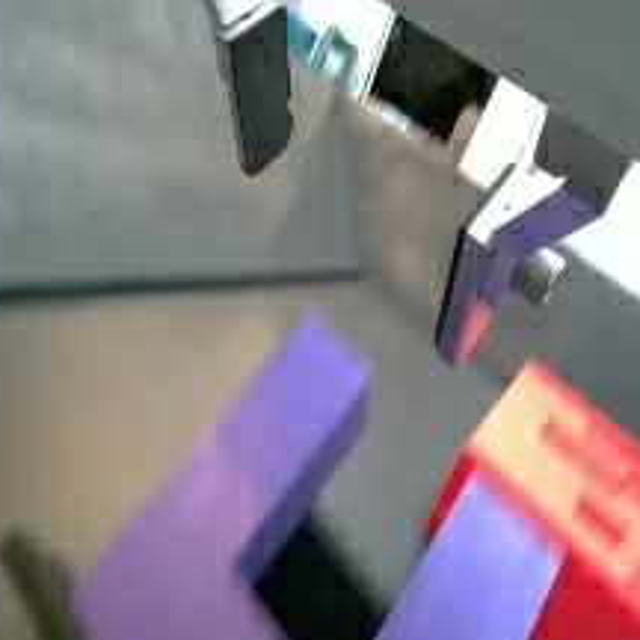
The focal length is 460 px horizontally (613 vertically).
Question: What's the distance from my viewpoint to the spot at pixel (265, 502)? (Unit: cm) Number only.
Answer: 13.8

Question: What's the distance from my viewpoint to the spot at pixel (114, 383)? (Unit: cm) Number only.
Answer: 24.8

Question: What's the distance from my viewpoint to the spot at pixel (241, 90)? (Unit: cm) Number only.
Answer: 14.6

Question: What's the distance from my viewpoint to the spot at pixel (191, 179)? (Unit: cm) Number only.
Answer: 37.9

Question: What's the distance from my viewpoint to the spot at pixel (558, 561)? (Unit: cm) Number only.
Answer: 12.8

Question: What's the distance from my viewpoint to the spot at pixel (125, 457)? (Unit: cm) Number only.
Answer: 21.6

